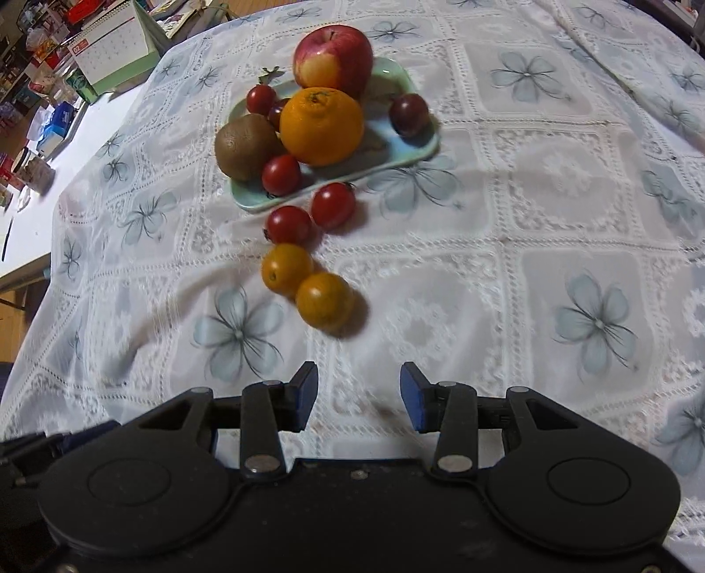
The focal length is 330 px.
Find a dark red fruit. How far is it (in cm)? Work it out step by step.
Position in the image: (290, 223)
Opposite edges: (265, 223), (312, 226)
Span in the image = √((312 - 265)² + (226 - 223)²) = 47 px
Actual span ≈ 3.6 cm
Distance from the camera = focal length · actual span / span in the image = 330 · 3.6 / 47 = 25.3 cm
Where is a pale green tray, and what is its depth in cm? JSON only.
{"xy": [383, 150], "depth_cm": 26.9}
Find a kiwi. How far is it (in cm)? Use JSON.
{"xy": [246, 142], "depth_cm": 24.3}
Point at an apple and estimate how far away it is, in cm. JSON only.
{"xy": [334, 56], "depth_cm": 22.1}
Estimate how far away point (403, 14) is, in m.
0.337
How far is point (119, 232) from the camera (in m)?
0.280
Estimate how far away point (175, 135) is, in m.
0.310
